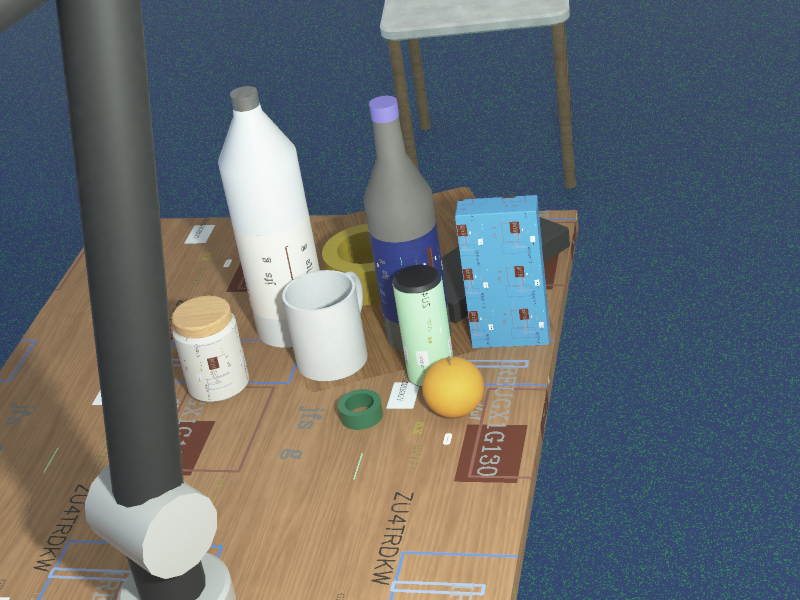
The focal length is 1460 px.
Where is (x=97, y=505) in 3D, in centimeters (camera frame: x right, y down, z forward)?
(-26.9, 18.3, 129.6)

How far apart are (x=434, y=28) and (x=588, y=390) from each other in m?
0.97

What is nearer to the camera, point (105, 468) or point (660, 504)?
point (105, 468)

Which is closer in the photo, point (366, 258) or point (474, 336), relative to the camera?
point (474, 336)

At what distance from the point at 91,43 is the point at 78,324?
2.600 ft

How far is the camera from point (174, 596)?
132.4 centimetres

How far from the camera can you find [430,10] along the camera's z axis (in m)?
3.43

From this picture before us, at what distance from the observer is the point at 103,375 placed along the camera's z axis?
1221mm

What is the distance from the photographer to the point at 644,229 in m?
3.37

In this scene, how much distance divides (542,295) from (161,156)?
8.419ft

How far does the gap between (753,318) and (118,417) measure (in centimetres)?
203.8

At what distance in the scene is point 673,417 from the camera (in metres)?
2.79

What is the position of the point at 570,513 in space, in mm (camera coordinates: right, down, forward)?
(305, 382, 2609)

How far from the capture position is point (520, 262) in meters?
1.59

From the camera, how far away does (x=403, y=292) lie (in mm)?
1547

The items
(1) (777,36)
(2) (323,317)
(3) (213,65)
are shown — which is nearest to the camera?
(2) (323,317)

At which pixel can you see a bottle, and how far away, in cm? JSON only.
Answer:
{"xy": [398, 213], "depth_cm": 157.3}

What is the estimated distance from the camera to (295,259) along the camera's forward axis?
5.452ft
